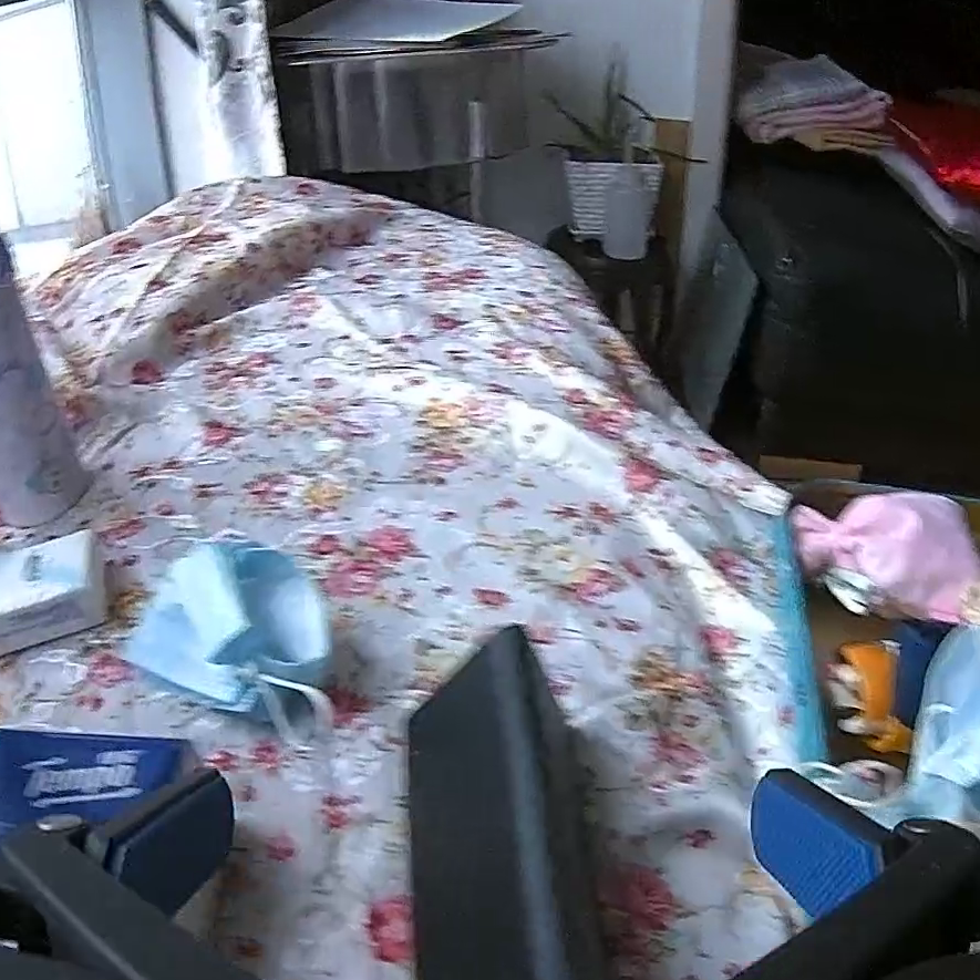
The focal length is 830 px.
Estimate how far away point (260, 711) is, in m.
0.32
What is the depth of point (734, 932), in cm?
26.1
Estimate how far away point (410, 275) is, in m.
0.66
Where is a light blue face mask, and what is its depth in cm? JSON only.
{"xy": [234, 627], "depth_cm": 30.1}
